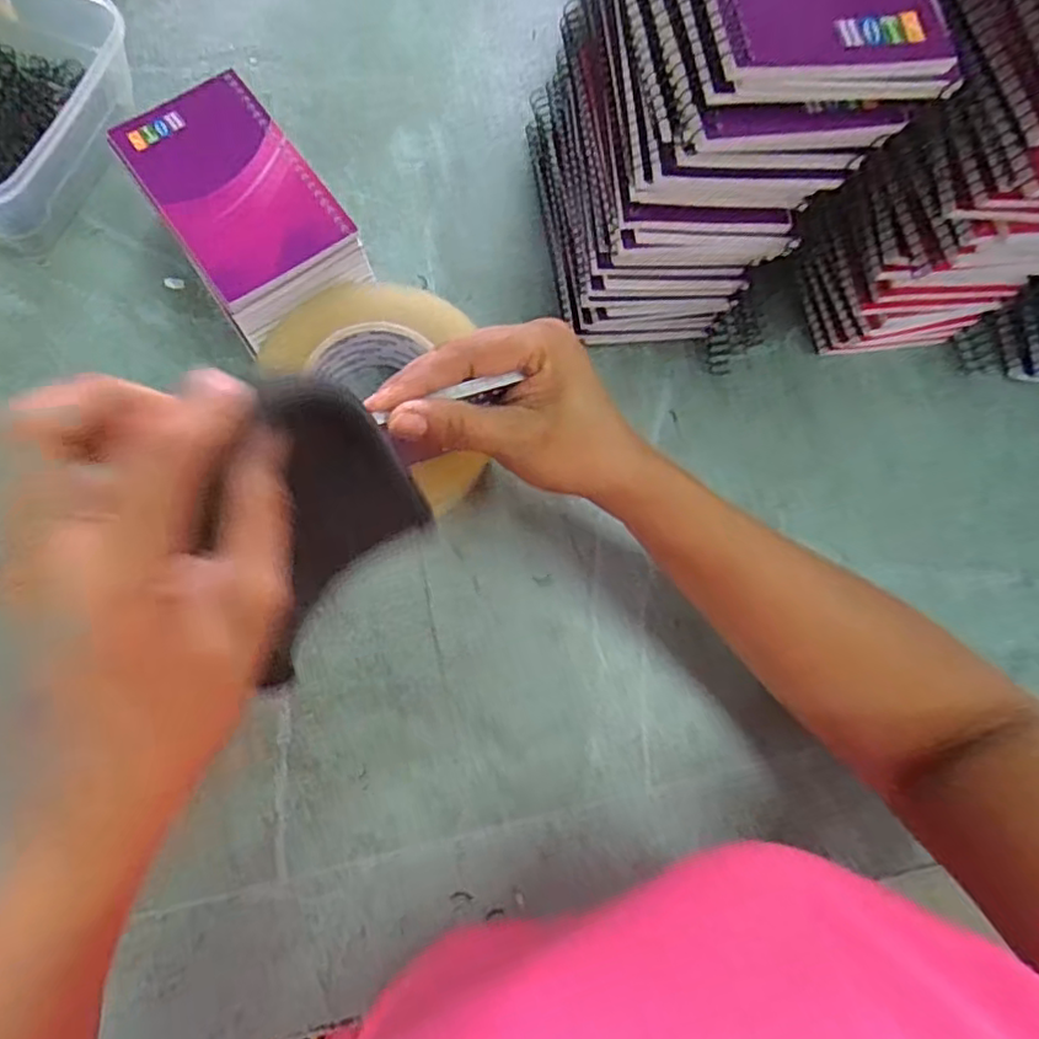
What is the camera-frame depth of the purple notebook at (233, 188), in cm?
38.3
